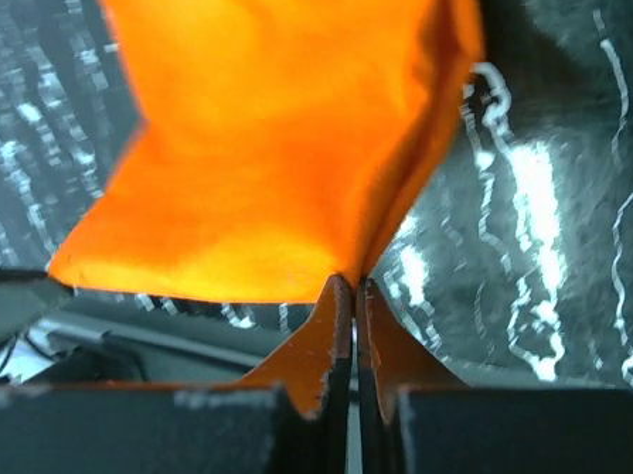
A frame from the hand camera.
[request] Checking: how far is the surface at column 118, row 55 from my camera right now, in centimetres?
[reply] 35.5 cm
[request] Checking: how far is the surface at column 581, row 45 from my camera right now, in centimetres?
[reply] 17.6 cm
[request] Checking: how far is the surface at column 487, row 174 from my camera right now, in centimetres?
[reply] 21.9 cm
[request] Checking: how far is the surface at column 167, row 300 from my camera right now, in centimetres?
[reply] 44.7 cm
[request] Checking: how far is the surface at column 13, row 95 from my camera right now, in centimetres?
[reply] 48.0 cm
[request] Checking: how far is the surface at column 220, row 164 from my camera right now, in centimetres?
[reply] 28.3 cm
